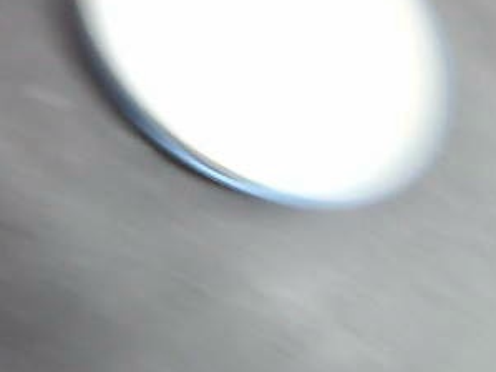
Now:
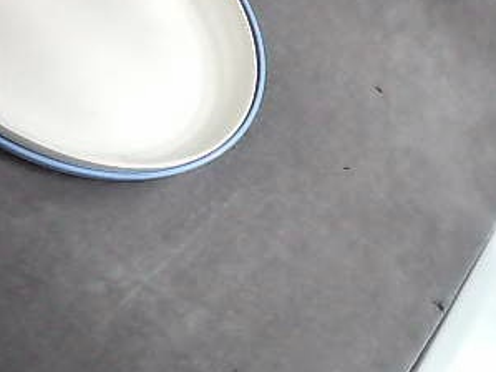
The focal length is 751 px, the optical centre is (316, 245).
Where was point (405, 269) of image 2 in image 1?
out of view
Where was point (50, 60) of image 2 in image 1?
[229, 73]
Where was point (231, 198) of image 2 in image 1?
[388, 222]
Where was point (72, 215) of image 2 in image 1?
[237, 229]
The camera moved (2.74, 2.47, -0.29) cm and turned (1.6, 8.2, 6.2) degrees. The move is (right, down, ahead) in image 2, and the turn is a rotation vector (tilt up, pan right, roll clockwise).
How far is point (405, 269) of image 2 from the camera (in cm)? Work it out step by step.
Match in image 1: out of view, so can't triangulate
Depth ≈ 47.1 cm
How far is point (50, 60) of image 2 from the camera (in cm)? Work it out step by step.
Match in image 1: (229, 73)
Lens distortion: small
With the camera's turn undone = (229, 73) rotated by (-1.6, -8.2, -6.2) degrees = (101, 107)
Parallax in x = 101 − 50 = 51 px
Pixels from centre = 101 − 316 = -215 px
Depth = (focal length × move right − pixels from centre × move ahead) / parallax = (751 × 2.74 − (-215) × (-0.29)) / 51 = (2057.74 − 62.35) / 51 = 1995.39 / 51 = 39.1 cm
